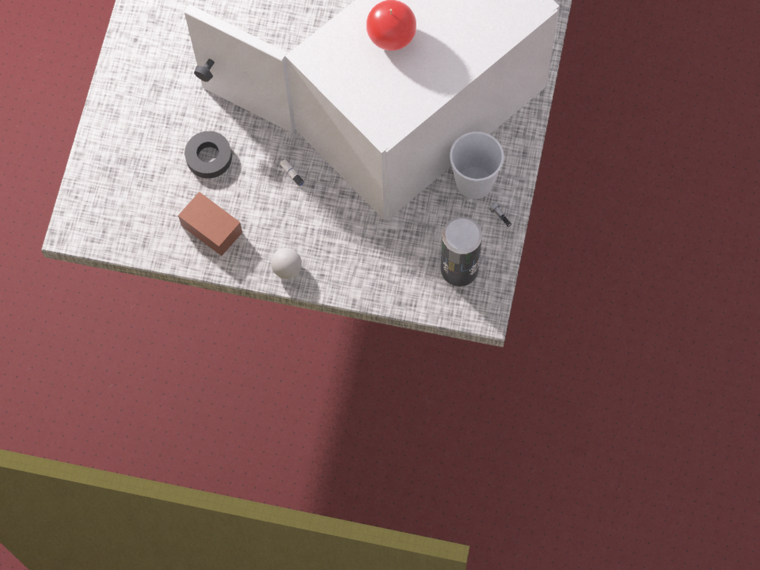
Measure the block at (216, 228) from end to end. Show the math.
Real span ~ 8.2 cm
Edge pixels: (187, 206), (233, 241)
Apparent span = sqrt((233 - 187)**2 + (241 - 206)**2) = 58 px
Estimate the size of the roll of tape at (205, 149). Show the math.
Real span ~ 7.1 cm
Edge pixels: (200, 132), (215, 177)
Apparent span = sqrt((215 - 200)**2 + (177 - 132)**2) = 47 px
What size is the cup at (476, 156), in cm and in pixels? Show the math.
Real span ~ 9.6 cm
Edge pixels: (476, 131), (476, 198)
Apparent span = 198 - 131 = 67 px
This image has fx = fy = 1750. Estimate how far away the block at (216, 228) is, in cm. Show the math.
Depth = focal length * real span / apparent span = 1750 * 8.2 / 58 = 247.4 cm
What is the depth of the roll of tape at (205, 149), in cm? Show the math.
Depth = focal length * real span / apparent span = 1750 * 7.1 / 47 = 264.4 cm
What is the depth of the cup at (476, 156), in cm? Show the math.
Depth = focal length * real span / apparent span = 1750 * 9.6 / 67 = 250.7 cm
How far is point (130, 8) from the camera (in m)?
2.609
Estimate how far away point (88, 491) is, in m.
2.092
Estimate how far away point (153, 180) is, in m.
2.511
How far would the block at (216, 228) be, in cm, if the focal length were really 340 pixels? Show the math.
Depth = focal length * real span / apparent span = 340 * 8.2 / 58 = 48.1 cm
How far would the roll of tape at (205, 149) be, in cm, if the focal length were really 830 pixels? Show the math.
Depth = focal length * real span / apparent span = 830 * 7.1 / 47 = 125.4 cm
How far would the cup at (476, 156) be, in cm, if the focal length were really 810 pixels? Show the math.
Depth = focal length * real span / apparent span = 810 * 9.6 / 67 = 116.1 cm
